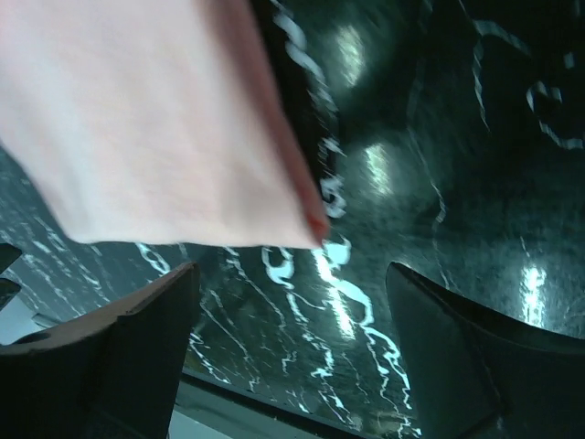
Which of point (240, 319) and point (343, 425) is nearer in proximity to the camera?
point (240, 319)

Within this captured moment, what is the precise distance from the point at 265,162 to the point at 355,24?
0.059 meters

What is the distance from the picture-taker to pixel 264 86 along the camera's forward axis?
0.443ft

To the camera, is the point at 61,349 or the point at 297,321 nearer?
the point at 61,349

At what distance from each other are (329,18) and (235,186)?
76 millimetres

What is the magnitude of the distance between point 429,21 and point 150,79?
108 millimetres

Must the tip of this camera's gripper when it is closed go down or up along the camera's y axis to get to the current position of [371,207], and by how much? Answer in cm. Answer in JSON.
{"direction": "up", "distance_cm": 2.6}

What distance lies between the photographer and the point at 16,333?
2.292ft

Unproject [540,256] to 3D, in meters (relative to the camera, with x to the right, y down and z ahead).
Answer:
(0.092, 0.012, 0.133)

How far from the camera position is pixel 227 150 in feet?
0.488

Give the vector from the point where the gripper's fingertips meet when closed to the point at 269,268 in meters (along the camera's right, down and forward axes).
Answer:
(-0.015, 0.008, 0.071)

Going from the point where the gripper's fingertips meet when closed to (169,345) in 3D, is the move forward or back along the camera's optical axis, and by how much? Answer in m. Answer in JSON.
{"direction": "back", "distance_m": 0.036}

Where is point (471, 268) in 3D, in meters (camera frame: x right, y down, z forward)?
(0.074, 0.019, 0.151)

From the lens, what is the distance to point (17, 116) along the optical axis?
20.9cm

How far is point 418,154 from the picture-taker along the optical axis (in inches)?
5.20

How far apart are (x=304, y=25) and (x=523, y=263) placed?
12.1 centimetres

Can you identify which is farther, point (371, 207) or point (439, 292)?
point (371, 207)

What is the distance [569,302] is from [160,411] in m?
0.153

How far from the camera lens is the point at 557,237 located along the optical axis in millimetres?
126

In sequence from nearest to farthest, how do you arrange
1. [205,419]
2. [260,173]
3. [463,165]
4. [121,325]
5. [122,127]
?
[121,325]
[463,165]
[260,173]
[122,127]
[205,419]

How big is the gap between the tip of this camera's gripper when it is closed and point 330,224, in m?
0.036

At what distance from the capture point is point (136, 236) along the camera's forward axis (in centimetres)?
22.2

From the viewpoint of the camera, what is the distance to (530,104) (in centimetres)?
10.6

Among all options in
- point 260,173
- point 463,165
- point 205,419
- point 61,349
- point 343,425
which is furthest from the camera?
point 205,419

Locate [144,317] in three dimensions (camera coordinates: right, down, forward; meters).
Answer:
(-0.040, 0.025, 0.095)

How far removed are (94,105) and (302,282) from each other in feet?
0.468

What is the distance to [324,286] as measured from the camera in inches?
8.12
